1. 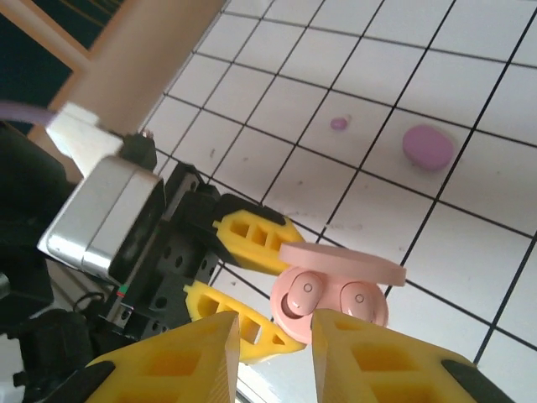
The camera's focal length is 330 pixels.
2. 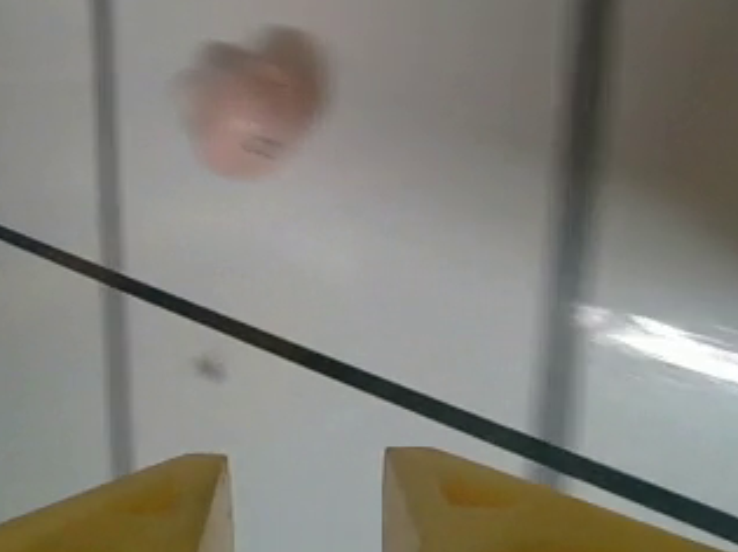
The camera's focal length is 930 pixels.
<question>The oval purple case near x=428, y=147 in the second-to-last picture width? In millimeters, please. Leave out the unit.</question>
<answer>60</answer>
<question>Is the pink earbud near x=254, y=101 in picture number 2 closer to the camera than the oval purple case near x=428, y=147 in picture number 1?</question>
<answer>yes</answer>
